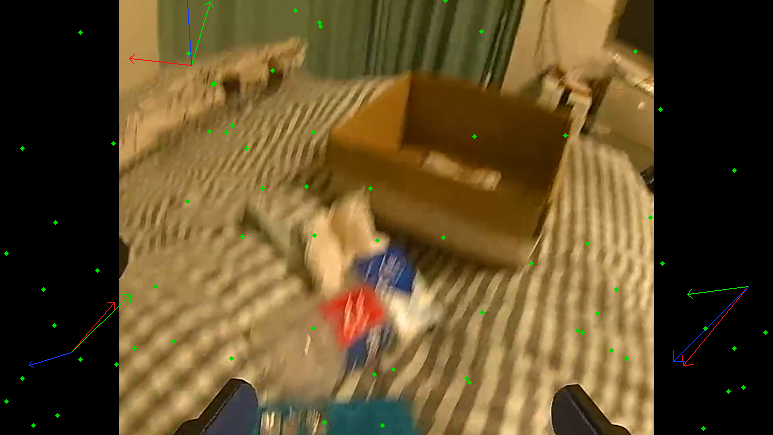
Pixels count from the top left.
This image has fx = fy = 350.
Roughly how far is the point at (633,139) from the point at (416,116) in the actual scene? about 164.8 cm
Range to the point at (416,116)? about 47.9 cm
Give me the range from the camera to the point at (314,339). about 19.2 cm
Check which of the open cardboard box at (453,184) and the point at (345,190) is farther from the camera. the point at (345,190)
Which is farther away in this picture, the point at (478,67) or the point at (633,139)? the point at (478,67)
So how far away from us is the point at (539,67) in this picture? about 189.2 cm
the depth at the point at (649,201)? about 37.7 cm
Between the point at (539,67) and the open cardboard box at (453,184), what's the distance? about 202.4 cm
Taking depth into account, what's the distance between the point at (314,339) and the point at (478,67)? about 226.3 cm
